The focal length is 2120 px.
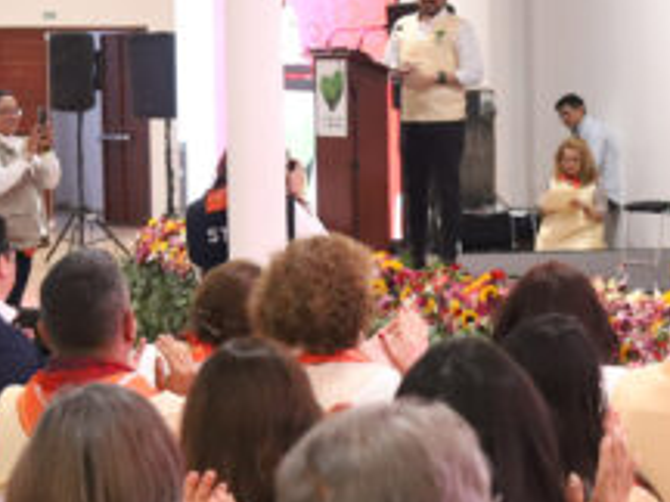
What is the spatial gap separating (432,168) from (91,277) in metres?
7.90

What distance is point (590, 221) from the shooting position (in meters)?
14.4

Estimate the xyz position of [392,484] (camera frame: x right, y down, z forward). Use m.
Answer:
(0.06, 0.23, 2.10)

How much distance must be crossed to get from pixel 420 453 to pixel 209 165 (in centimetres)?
1554

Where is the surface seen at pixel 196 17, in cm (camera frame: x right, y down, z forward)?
(-112, -191, 1750)

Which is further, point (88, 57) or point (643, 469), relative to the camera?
point (88, 57)

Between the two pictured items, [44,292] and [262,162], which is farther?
[262,162]

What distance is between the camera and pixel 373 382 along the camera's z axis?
4224 mm

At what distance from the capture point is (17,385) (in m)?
4.77

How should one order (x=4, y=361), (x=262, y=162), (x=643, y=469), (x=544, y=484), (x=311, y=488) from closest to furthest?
(x=311, y=488)
(x=544, y=484)
(x=643, y=469)
(x=4, y=361)
(x=262, y=162)

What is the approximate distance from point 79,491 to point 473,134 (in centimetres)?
1368

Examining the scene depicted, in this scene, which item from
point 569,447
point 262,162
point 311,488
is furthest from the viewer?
point 262,162

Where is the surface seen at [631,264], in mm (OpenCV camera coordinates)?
(1729, 81, 12315)

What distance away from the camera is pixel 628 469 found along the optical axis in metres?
3.17

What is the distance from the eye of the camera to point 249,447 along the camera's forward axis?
3.23m

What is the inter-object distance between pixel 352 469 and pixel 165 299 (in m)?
6.89

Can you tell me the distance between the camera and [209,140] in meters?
17.4

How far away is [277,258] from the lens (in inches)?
171

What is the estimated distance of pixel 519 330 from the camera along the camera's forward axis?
3523 millimetres

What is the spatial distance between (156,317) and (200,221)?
1.43 ft

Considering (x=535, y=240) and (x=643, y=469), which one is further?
(x=535, y=240)

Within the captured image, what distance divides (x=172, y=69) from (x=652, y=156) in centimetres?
455

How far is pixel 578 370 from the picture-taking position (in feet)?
11.2
